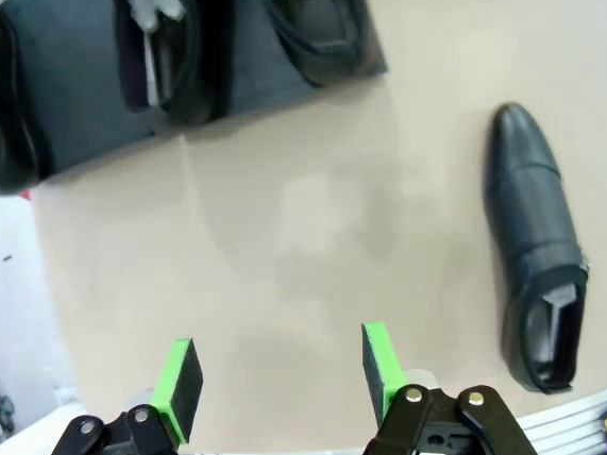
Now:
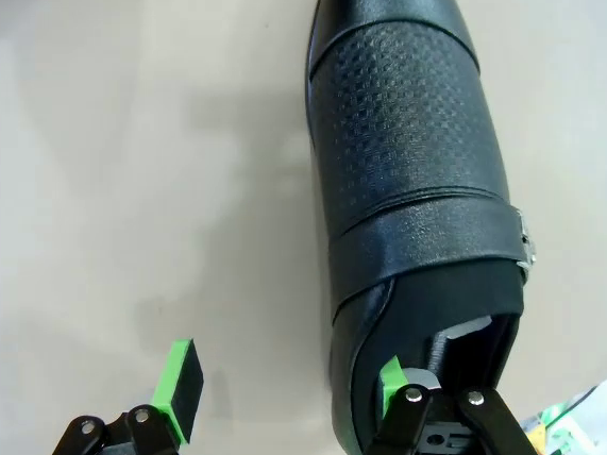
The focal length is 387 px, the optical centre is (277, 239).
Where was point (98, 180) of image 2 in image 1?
[384, 251]
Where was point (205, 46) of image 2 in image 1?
[433, 180]
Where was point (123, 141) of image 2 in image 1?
[397, 231]
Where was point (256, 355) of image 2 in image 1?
[464, 339]
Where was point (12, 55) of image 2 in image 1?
[324, 183]
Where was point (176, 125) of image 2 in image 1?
[424, 222]
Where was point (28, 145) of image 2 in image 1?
[341, 233]
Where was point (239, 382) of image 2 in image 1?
[455, 357]
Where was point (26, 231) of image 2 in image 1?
[339, 280]
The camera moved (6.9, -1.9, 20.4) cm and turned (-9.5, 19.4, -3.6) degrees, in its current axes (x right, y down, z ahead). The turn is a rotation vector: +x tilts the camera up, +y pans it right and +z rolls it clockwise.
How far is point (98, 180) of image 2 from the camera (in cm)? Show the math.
In image 1: (384, 251)
Lens distortion: too large to triangulate
Depth ~ 18.1 cm
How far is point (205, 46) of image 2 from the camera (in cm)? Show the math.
In image 1: (433, 180)
Lens distortion: too large to triangulate
Depth ~ 17.0 cm
